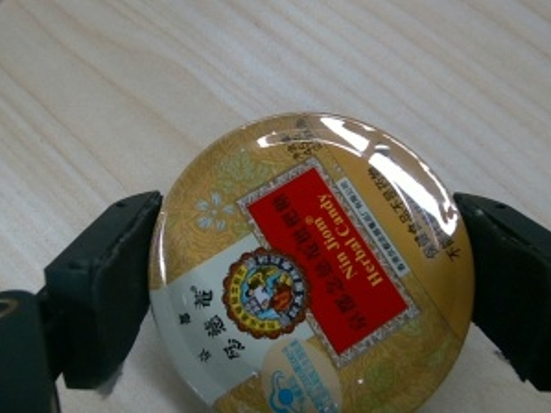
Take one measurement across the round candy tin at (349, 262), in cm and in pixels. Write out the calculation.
Real size ≈ 6.0 cm
Endpoints: (152, 262), (470, 262)
Size in the image = 470 - 152 = 318 px
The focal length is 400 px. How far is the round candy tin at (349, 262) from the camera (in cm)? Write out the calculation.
Distance = focal length · real size / size in the image = 400 · 6.0 / 318 = 7.5 cm
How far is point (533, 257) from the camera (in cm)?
6.5
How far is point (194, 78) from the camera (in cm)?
12.9
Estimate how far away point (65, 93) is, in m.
0.126
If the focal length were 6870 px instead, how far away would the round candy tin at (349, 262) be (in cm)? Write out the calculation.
Distance = focal length · real size / size in the image = 6870 · 6.0 / 318 = 129.6 cm
